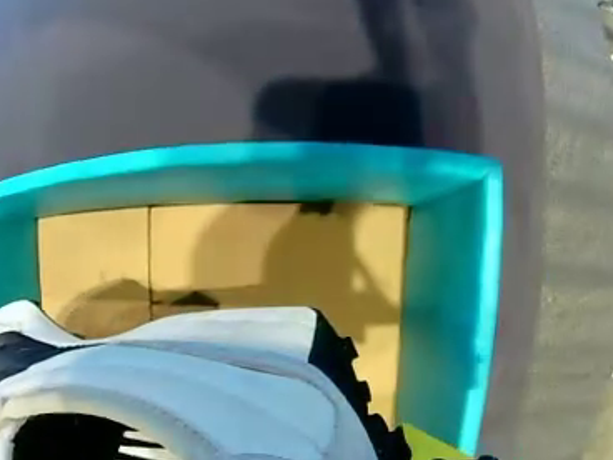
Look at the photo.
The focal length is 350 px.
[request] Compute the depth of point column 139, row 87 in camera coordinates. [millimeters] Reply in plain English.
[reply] In this image, the depth of point column 139, row 87 is roughly 284 mm.
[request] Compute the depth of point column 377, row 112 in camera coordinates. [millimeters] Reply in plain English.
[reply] In this image, the depth of point column 377, row 112 is roughly 271 mm.
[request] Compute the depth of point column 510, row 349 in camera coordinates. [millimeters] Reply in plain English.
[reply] In this image, the depth of point column 510, row 349 is roughly 258 mm.
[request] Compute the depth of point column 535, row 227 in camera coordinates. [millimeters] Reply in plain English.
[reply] In this image, the depth of point column 535, row 227 is roughly 260 mm.
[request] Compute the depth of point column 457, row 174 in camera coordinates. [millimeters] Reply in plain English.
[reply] In this image, the depth of point column 457, row 174 is roughly 131 mm.
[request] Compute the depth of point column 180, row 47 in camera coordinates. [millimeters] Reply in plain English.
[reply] In this image, the depth of point column 180, row 47 is roughly 283 mm.
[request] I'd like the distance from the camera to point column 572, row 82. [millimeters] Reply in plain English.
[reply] By my estimate, point column 572, row 82 is 262 mm from the camera.
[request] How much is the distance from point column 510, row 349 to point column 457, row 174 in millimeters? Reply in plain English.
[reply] The distance of point column 510, row 349 from point column 457, row 174 is about 214 mm.
